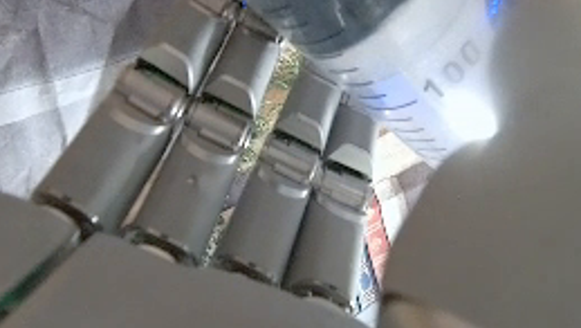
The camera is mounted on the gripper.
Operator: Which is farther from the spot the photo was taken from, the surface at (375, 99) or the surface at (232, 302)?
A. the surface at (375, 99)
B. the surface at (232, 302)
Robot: A. the surface at (375, 99)
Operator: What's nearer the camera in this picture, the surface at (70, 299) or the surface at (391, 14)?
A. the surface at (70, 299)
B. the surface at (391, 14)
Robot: A. the surface at (70, 299)
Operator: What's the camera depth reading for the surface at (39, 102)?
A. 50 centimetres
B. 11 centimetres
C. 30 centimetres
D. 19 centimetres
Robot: A. 50 centimetres
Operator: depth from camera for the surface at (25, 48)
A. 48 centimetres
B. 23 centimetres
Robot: A. 48 centimetres
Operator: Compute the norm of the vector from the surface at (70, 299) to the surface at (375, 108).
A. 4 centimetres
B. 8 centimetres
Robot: B. 8 centimetres
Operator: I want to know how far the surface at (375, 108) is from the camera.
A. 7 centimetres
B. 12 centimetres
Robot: B. 12 centimetres
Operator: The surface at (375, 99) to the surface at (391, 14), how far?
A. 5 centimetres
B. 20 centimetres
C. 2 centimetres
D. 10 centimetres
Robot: C. 2 centimetres
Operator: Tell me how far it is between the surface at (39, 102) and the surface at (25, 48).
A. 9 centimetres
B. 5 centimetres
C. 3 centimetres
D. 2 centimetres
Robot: B. 5 centimetres
